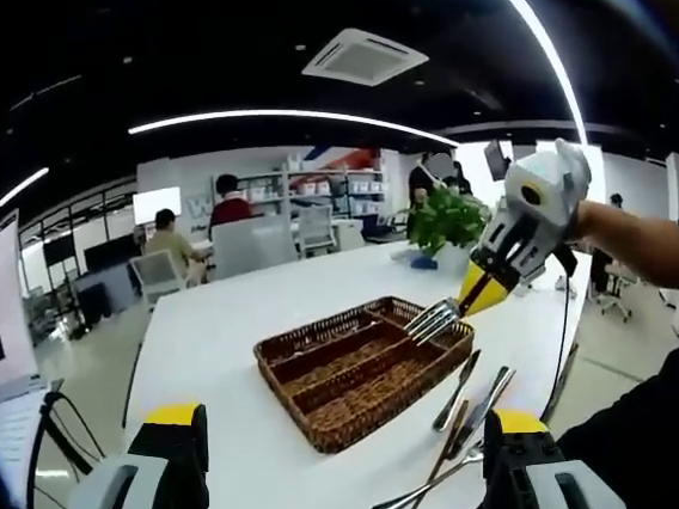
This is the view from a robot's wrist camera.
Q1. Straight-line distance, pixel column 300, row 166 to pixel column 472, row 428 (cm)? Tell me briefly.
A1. About 554.9cm, straight-line.

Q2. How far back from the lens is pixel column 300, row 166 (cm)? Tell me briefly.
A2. I'd estimate 524.9cm.

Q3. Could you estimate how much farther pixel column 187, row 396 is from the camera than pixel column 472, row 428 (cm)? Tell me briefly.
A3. It's 10.0cm deeper.

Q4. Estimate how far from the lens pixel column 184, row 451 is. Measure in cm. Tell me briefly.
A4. Close to 5.5cm.

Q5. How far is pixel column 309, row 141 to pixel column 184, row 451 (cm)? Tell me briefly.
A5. Around 581.1cm, point to point.

